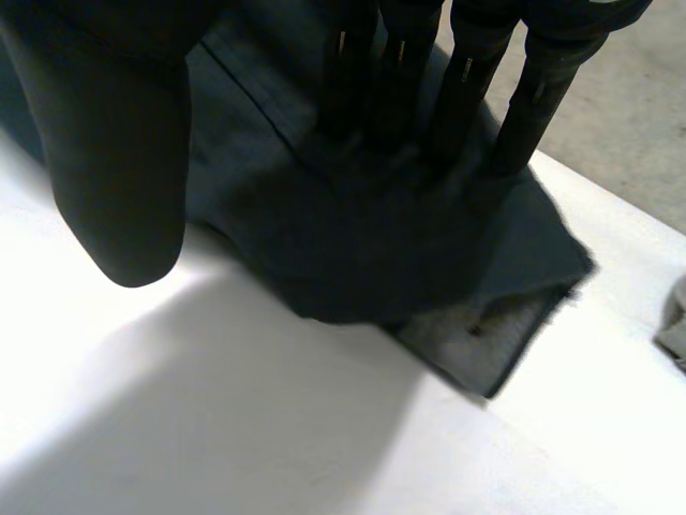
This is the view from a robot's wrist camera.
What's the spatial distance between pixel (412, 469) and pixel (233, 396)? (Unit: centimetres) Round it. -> 6 cm
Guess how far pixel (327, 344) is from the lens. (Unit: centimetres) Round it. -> 16 cm
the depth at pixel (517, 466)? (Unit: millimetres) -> 151 mm
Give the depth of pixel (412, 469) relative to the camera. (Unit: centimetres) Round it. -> 14 cm
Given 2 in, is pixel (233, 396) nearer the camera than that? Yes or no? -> No
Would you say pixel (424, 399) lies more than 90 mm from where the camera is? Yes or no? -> Yes
